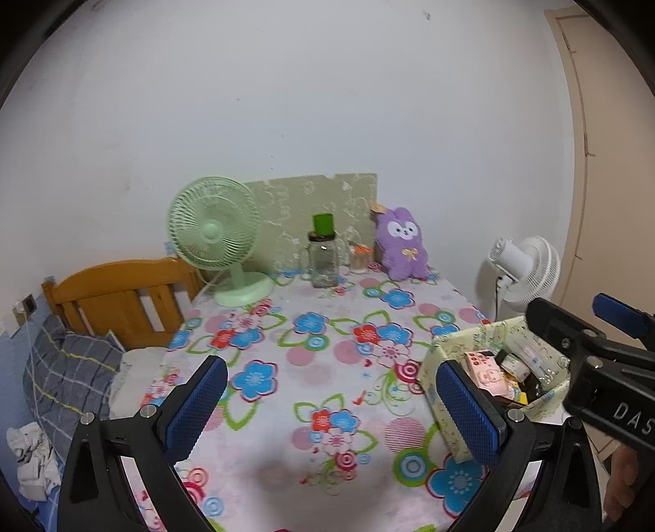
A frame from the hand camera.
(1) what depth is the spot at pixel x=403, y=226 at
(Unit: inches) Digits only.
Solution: 26.8
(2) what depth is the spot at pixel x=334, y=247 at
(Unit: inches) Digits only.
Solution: 24.8
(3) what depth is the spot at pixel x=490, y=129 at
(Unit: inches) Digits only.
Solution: 24.7
